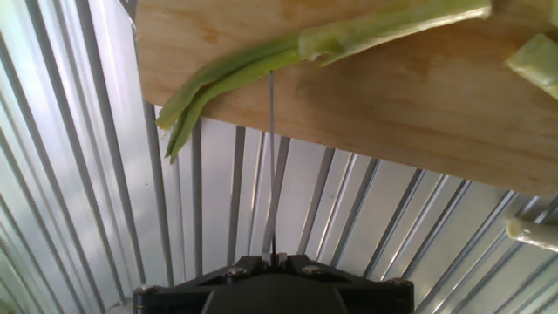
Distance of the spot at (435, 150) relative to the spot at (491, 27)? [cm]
roughly 10.1 cm
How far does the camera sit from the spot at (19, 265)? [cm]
roughly 54.9 cm
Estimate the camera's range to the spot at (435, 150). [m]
roughly 0.306 m
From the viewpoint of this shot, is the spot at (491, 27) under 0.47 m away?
yes
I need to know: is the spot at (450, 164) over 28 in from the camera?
no
